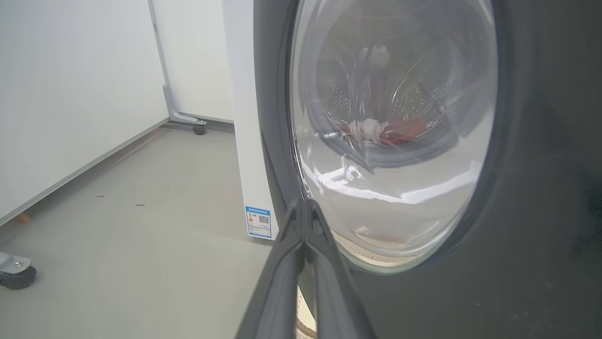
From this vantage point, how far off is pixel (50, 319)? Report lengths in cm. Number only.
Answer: 33.6
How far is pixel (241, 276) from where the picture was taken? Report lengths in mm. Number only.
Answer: 486
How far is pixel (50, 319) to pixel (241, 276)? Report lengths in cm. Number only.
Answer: 31.0
